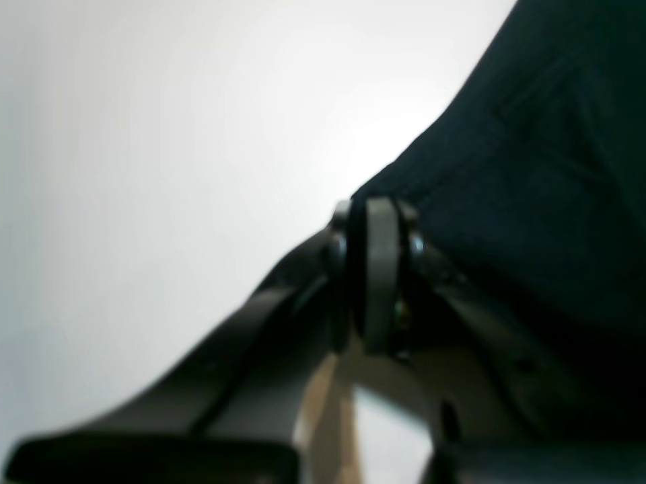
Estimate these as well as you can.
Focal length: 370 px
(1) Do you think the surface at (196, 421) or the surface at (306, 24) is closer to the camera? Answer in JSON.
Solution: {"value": "surface at (196, 421)"}
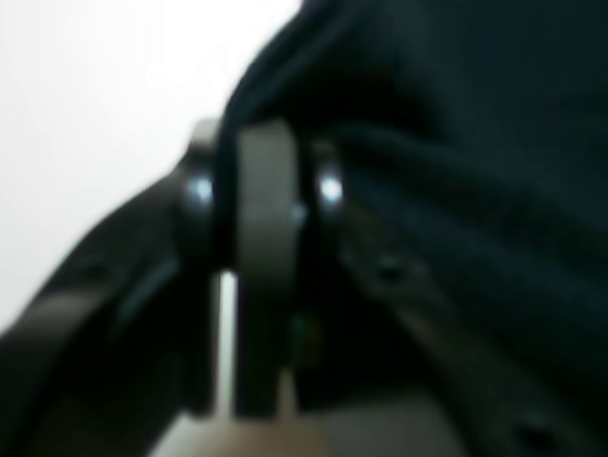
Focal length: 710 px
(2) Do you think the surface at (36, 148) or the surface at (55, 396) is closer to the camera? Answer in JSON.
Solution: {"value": "surface at (55, 396)"}
